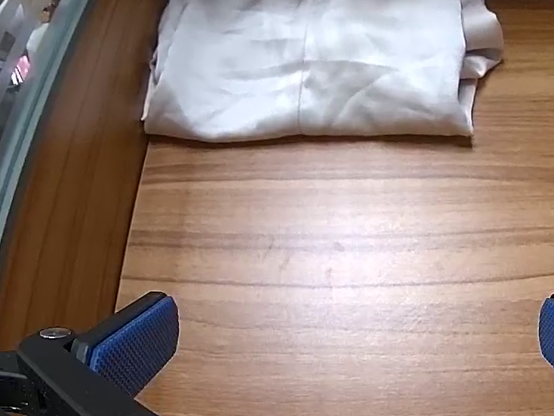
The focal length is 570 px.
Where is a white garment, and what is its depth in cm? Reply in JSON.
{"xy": [363, 48], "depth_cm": 37.5}
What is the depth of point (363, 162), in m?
0.383
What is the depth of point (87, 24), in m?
0.301
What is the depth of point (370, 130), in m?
0.383
